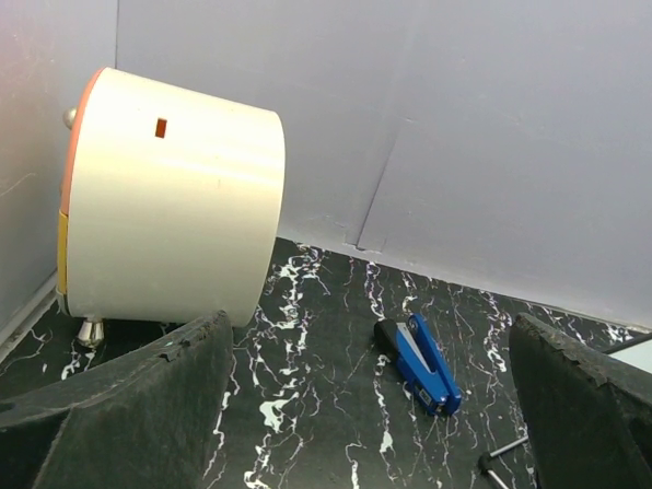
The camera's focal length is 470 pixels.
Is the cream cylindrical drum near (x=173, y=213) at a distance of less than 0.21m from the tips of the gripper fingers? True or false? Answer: False
